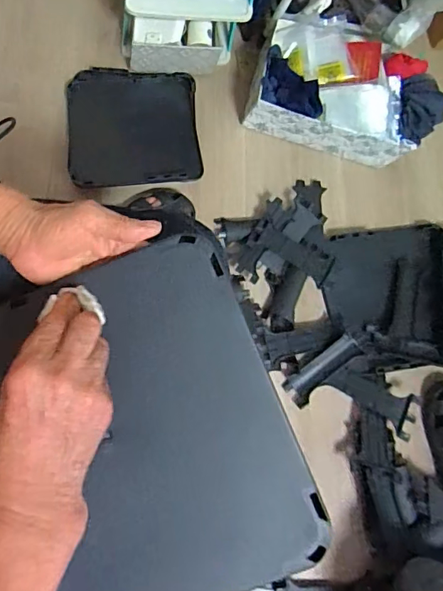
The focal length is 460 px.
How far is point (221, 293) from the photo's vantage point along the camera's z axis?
37.9 cm

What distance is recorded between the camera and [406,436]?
0.90m

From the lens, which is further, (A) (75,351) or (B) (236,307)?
(B) (236,307)

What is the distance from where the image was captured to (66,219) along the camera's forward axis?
1.092 ft

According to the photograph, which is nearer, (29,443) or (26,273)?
(29,443)

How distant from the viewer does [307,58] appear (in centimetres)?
85.4

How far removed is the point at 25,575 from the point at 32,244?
0.643 ft

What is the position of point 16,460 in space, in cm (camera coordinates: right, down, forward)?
(-12.8, 9.6, 29.9)

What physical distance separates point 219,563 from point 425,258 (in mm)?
728

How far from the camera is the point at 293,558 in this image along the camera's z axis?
0.40m

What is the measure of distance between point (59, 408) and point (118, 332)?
0.10 meters

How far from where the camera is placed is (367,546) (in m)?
0.90

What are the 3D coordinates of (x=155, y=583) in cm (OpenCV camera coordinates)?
(-5.5, 18.8, 39.0)

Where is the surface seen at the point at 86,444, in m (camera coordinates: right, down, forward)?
(-0.090, 0.089, 0.319)

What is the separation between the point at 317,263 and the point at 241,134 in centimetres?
28.5

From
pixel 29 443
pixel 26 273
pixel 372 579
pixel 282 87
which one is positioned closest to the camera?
pixel 29 443

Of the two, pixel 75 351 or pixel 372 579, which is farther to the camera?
pixel 372 579

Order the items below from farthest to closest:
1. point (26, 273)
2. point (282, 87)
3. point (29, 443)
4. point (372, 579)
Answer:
point (372, 579), point (282, 87), point (26, 273), point (29, 443)

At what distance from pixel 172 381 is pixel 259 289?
0.52m

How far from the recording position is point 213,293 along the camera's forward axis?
38.0cm

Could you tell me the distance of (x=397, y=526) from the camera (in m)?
0.87

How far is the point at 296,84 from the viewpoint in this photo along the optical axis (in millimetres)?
808

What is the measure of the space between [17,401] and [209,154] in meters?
0.71
